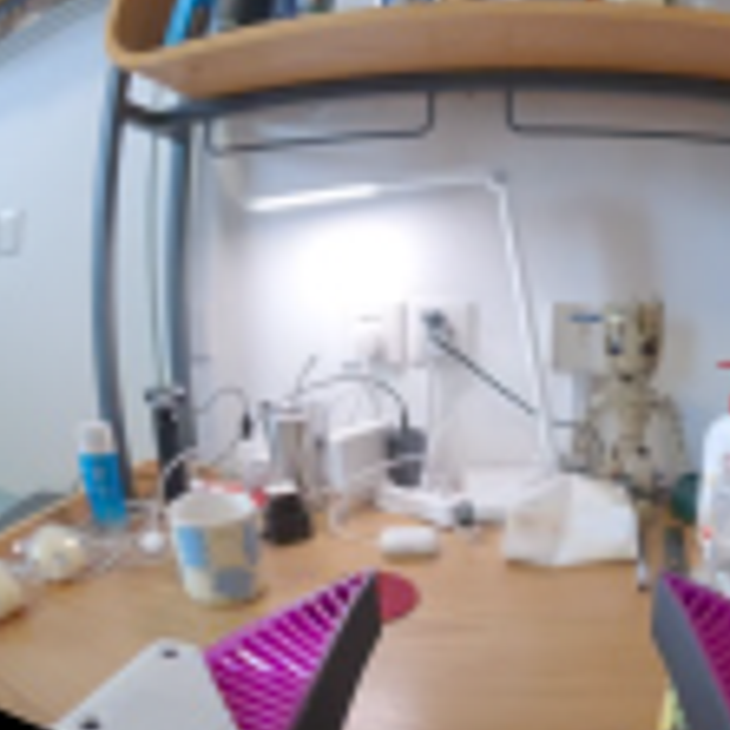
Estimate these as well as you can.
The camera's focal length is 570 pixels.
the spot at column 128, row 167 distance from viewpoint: 85 cm
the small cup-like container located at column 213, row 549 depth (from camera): 49 cm
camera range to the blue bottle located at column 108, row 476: 66 cm
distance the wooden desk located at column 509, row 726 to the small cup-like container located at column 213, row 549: 29 cm
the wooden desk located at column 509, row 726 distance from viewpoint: 35 cm
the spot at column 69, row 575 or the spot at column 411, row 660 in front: the spot at column 411, row 660
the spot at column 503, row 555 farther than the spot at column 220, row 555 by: 11 cm
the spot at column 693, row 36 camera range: 45 cm
